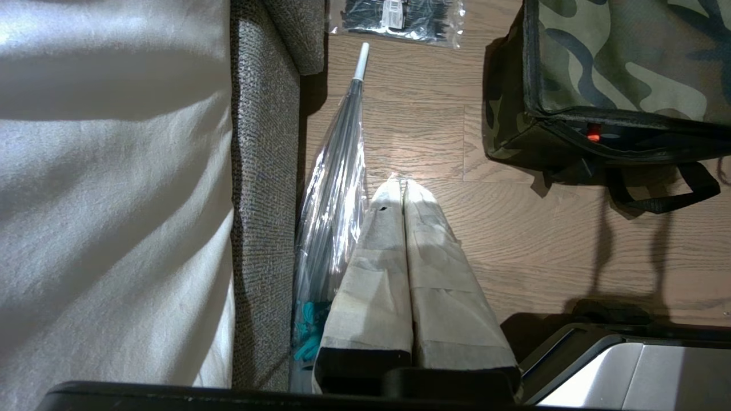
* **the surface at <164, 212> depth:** 0.195 m
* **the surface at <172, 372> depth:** 0.197 m
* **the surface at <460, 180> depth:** 0.618 m
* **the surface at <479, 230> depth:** 0.610 m
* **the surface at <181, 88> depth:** 0.209 m
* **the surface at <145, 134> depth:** 0.178 m
